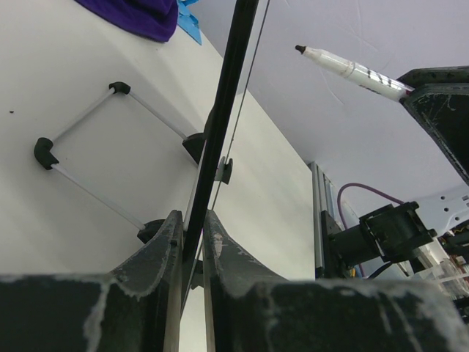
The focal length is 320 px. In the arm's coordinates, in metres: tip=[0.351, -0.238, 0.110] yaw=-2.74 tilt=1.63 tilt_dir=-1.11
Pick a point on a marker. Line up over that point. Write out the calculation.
Marker: pixel (348, 69)
Going straight down, the gripper lands at: (86, 288)
Error right in the picture: about 0.035 m
Error up in the picture: about 0.067 m
Picture right, in the arm's axes = (cos(yaw), sin(yaw)) = (cos(-2.74), sin(-2.74)) = (-0.920, -0.391)
Picture up, in the arm's axes = (-sin(yaw), cos(yaw)) = (0.391, -0.920)
Move = error right * picture right + error up * picture up = 0.035 * (-0.920, -0.391) + 0.067 * (0.391, -0.920) = (-0.006, -0.075) m
Target = tip + move = (0.351, -0.238) + (-0.006, -0.075) = (0.345, -0.313) m
Length of the move = sqrt((-0.006)^2 + (-0.075)^2) = 0.075 m
Lined up to begin with (within 0.02 m)? 0.075 >= 0.02, so no
